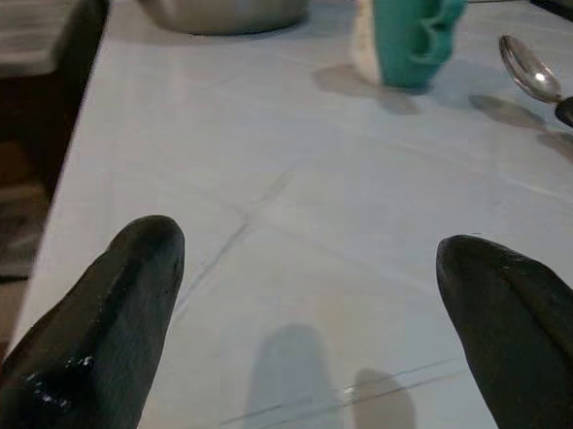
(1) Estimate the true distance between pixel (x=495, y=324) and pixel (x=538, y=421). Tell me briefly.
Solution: Looks like 1.7 cm.
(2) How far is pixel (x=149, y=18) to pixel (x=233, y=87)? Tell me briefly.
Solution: I get 25.8 cm.
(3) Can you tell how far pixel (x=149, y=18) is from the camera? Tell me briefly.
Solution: Close to 49.1 cm.
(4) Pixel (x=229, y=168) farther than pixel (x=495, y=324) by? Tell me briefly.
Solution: 14.7 cm more distance.
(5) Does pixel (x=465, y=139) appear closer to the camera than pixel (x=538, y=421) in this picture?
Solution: No
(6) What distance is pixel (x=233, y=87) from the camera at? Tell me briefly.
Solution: It's roughly 31.8 cm from the lens.
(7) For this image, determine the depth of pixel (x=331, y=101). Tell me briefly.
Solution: Roughly 29.9 cm.
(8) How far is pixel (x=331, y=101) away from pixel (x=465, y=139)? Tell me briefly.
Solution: Straight line: 10.0 cm.
